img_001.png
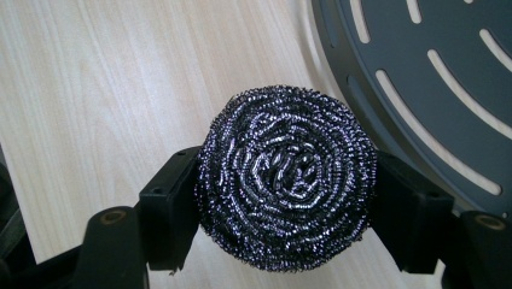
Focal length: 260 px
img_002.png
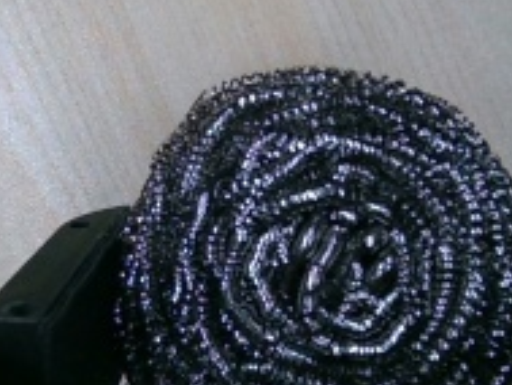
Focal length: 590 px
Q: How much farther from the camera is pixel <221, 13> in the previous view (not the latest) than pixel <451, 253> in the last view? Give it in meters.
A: 0.112 m
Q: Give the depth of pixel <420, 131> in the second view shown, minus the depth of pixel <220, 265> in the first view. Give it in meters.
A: -0.104 m
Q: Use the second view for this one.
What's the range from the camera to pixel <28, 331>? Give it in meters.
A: ~0.065 m
